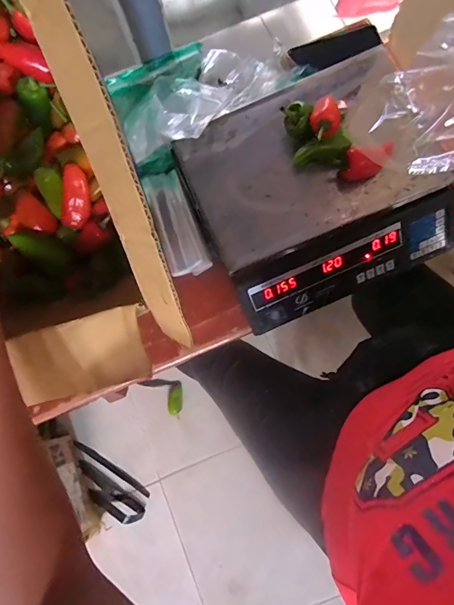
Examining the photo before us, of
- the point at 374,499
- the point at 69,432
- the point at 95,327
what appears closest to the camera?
the point at 374,499

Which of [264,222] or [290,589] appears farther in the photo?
[290,589]

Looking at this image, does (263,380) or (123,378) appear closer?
(123,378)

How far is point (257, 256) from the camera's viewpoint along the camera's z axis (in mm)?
530

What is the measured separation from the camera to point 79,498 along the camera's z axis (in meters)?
0.927

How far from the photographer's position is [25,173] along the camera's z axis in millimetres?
492

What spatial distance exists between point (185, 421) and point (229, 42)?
1.169m

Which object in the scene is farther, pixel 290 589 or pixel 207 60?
pixel 290 589

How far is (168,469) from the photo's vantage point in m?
1.010

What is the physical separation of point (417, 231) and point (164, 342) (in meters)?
0.421

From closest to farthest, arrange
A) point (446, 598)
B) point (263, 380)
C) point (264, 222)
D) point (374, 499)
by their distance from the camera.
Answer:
point (446, 598), point (374, 499), point (264, 222), point (263, 380)

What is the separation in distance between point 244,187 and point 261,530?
2.833 feet

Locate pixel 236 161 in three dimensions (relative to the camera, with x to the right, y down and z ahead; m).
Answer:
(0.014, -0.208, 0.556)

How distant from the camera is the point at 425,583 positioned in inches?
7.29

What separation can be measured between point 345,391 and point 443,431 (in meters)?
0.279

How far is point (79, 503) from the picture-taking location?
919 millimetres

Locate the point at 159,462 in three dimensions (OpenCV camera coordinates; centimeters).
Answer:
(-18.2, 43.1, 101.2)

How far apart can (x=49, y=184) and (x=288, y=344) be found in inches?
29.79

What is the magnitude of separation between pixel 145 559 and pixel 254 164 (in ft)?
3.197

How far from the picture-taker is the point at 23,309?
472 millimetres

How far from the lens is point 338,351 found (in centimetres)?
104.1

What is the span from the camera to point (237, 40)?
3.917 ft

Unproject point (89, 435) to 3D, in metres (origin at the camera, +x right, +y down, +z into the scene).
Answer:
(-0.369, 0.360, 1.014)
